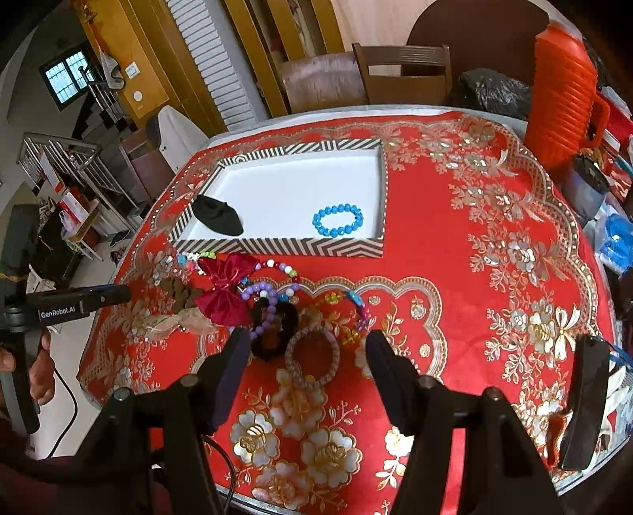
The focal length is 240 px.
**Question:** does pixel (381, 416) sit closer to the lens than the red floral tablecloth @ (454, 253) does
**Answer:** Yes

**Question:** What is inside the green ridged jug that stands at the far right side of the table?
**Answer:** The ridged jug is not green but red-orange, and its contents can't be seen.

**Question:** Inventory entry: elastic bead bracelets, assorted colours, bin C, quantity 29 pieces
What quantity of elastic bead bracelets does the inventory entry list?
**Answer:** 29 pieces

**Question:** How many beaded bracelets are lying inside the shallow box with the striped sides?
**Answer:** There is one beaded bracelet inside the box.

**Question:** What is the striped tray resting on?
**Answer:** The striped tray is resting on a table covered with a floral cloth.

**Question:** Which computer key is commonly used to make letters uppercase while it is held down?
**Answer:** The Shift key

